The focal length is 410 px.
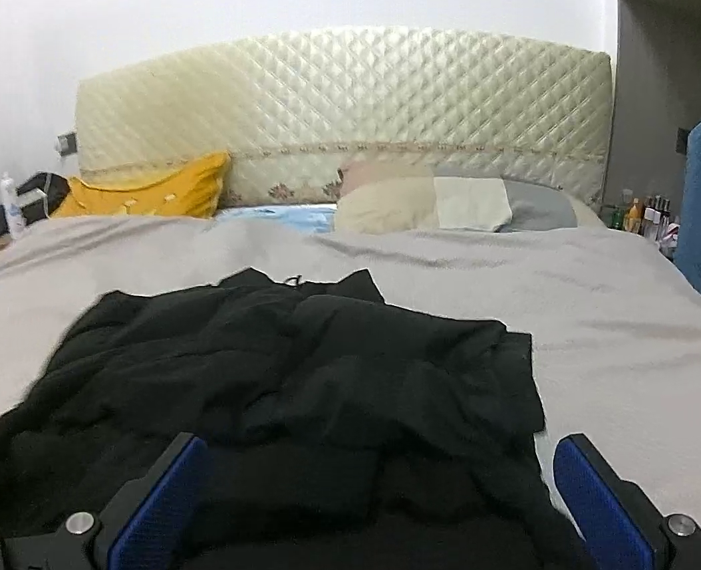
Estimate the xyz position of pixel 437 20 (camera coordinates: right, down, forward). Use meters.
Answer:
(0.234, -0.772, 0.991)

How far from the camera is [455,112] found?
3.372 feet

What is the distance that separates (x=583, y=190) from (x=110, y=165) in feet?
4.977

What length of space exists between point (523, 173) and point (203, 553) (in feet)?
3.767

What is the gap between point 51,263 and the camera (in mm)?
800

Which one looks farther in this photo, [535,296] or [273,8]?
[273,8]

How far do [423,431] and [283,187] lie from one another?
103.9 centimetres

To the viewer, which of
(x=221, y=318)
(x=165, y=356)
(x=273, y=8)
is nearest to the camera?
(x=165, y=356)

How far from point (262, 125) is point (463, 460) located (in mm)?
1096

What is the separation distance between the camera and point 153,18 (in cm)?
104.2

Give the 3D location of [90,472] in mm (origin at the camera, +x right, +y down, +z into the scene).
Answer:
(-184, 124, 220)

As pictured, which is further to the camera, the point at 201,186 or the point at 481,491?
the point at 201,186

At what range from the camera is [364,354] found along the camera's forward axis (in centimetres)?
27.6

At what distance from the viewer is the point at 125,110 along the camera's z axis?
1.105 m

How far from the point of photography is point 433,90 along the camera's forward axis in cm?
101.5

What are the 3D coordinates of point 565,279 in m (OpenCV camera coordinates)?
(0.346, -0.015, 0.600)

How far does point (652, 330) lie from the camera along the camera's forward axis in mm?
471

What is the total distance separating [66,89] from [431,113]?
135.4 cm

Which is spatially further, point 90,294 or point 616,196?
point 616,196

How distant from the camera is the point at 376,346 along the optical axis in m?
0.284

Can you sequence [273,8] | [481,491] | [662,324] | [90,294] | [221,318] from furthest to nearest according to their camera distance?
1. [273,8]
2. [90,294]
3. [662,324]
4. [221,318]
5. [481,491]

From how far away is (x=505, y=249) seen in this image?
2.329 feet

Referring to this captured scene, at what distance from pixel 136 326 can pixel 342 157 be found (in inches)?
35.59
